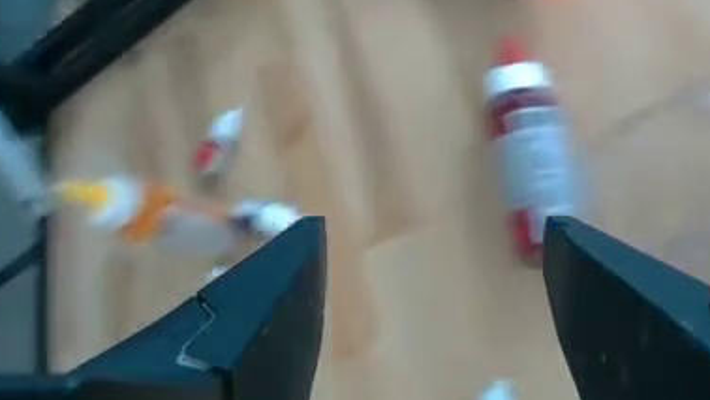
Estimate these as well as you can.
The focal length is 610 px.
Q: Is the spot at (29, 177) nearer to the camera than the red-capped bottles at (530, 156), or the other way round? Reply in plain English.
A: The red-capped bottles at (530, 156), by the look of it.
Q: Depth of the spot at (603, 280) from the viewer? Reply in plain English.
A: I'd say 83 millimetres.
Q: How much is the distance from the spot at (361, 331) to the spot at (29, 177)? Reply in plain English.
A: Around 358 millimetres.
